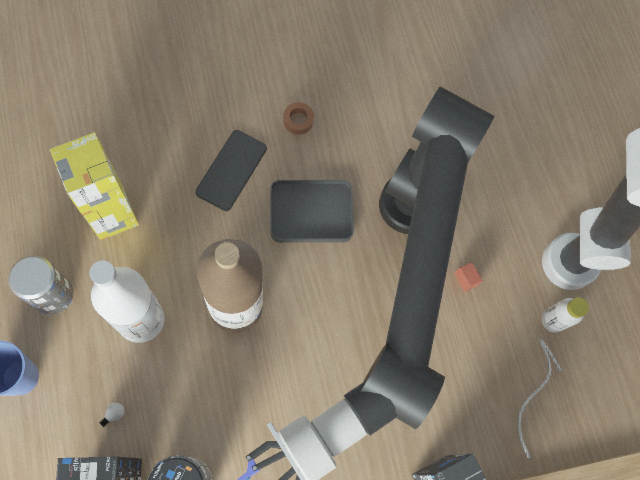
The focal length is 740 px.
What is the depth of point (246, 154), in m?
1.287
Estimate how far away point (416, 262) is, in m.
0.977
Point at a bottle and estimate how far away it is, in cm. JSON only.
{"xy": [564, 314], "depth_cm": 116.4}
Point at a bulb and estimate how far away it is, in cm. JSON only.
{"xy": [112, 414], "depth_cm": 112.6}
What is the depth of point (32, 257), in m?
1.091
